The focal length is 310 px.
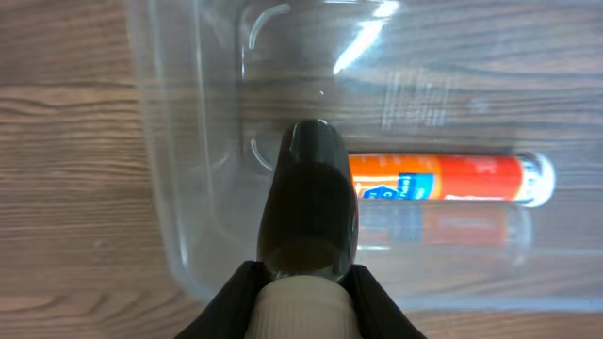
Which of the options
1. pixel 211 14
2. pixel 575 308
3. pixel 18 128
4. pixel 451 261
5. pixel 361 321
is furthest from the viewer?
pixel 575 308

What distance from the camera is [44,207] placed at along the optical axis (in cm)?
21.4

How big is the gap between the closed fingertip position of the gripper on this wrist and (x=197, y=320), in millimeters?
41

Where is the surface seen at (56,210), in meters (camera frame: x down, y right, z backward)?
(0.028, -0.175, -0.214)

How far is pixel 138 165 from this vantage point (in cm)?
20.3

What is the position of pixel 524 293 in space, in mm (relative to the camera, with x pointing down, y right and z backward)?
(103, 185, -253)

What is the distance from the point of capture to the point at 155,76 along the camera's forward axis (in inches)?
7.17

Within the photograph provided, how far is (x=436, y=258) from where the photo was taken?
237 mm

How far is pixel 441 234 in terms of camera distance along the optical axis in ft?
0.750

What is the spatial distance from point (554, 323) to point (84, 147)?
40.0 cm

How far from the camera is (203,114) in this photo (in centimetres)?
19.1

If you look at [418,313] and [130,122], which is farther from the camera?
[418,313]

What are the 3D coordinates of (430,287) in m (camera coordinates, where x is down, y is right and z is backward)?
(0.095, 0.103, -0.248)

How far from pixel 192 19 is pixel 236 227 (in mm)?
137

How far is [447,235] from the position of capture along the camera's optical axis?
23.0 cm

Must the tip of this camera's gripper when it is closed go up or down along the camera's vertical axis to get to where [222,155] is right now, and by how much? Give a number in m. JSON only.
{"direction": "up", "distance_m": 0.043}

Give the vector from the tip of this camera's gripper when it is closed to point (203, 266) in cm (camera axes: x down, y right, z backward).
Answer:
(4.1, -7.6, -14.0)

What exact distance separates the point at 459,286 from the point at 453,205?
3.05 inches

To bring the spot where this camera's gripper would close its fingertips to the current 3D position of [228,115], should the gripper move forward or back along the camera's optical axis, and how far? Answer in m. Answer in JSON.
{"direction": "forward", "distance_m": 0.097}

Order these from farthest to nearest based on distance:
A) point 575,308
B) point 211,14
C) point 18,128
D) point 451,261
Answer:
1. point 575,308
2. point 451,261
3. point 18,128
4. point 211,14

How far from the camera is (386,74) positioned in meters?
0.184

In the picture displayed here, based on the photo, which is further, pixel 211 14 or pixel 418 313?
pixel 418 313

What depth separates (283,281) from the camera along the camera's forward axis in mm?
78

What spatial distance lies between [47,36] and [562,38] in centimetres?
29.8

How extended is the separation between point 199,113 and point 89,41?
0.072 meters

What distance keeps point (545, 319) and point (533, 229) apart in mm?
101
